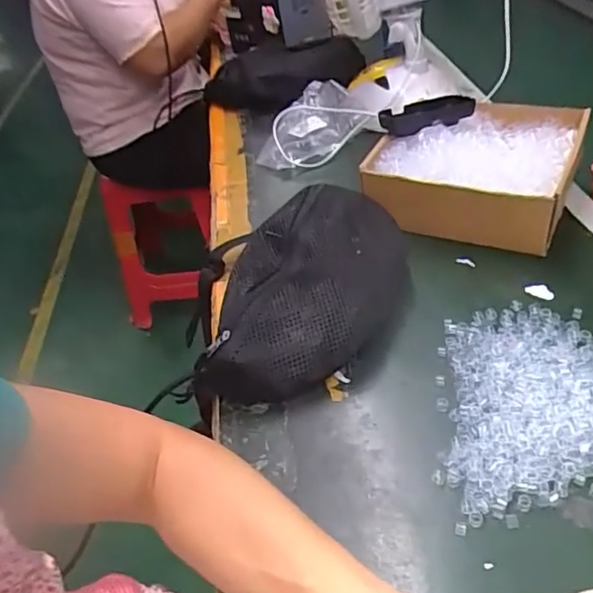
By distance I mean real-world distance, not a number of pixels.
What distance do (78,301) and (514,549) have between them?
2.034 metres

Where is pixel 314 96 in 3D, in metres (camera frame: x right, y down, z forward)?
(0.028, -0.312, 0.900)

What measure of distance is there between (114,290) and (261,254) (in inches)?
67.25

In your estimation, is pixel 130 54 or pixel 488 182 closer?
pixel 488 182

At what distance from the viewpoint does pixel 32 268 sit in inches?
82.07

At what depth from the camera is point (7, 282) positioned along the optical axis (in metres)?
2.074

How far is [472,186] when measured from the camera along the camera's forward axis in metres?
0.585

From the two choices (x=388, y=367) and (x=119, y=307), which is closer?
(x=388, y=367)

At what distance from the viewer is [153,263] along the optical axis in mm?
1781

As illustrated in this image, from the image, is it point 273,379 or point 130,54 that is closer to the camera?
point 273,379

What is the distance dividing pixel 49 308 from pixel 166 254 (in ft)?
1.426

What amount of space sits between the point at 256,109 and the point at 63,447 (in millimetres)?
739

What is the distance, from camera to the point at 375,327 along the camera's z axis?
20.26 inches

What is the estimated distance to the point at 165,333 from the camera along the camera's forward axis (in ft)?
5.273

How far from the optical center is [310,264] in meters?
0.535

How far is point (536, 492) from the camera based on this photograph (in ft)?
1.287

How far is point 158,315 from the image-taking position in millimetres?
1581

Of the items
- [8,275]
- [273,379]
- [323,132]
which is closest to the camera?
[273,379]

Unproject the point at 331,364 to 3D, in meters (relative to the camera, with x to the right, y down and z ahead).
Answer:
(0.029, 0.055, 0.472)

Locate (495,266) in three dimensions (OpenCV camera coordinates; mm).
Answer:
(200, -30, 579)

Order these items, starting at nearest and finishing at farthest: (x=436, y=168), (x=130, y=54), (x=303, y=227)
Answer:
(x=303, y=227) → (x=436, y=168) → (x=130, y=54)

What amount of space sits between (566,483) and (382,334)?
18.7 cm

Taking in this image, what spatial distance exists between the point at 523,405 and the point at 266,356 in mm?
200
